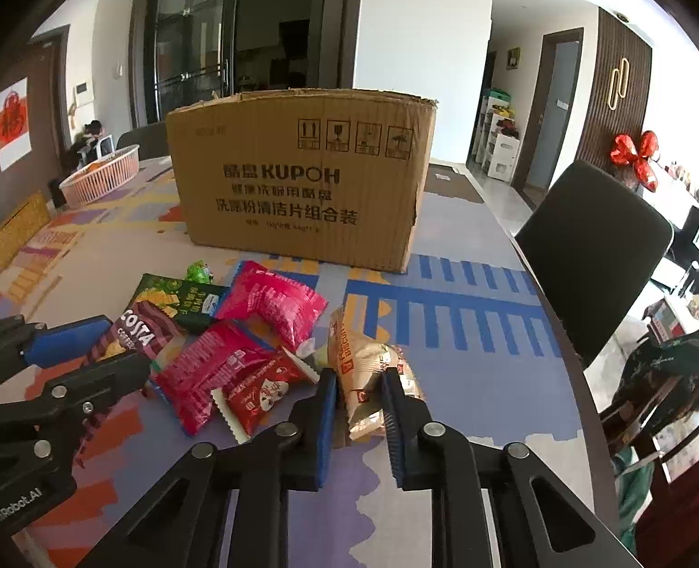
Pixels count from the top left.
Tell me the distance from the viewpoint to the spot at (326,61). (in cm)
That's 114.6 centimeters.
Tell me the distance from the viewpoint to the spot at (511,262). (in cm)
That's 28.3 centimeters.
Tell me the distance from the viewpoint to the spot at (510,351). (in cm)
That's 19.1 centimeters.
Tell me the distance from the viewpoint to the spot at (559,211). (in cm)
That's 53.7 centimeters.
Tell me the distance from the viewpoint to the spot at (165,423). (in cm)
That's 13.4 centimeters.
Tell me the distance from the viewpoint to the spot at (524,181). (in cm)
That's 281.2 centimeters.
